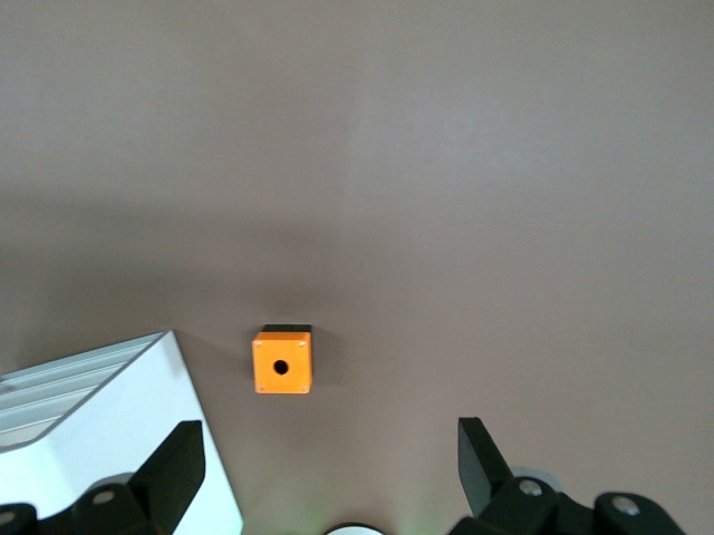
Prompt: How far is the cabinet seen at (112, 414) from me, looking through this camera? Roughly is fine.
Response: 46 centimetres

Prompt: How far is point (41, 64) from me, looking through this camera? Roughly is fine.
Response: 57 centimetres

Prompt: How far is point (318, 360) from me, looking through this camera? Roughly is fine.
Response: 64 centimetres

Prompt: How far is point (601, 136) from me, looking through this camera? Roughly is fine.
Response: 56 centimetres

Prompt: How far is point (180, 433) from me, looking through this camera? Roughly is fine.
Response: 14 centimetres

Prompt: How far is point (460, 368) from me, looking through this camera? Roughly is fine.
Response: 64 centimetres

